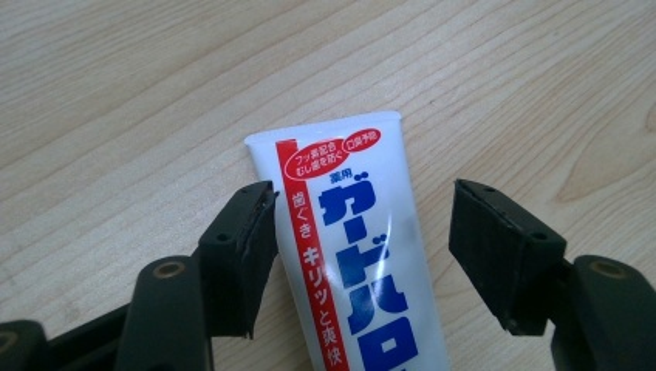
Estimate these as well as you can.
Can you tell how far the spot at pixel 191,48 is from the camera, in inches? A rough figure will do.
5 inches.
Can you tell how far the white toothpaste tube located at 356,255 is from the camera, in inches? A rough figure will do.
4 inches.
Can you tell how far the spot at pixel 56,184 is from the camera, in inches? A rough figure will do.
5 inches.
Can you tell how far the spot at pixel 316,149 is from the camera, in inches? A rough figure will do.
5 inches.
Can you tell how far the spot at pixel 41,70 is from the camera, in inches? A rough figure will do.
5 inches.
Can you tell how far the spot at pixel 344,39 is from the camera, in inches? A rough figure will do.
6 inches.
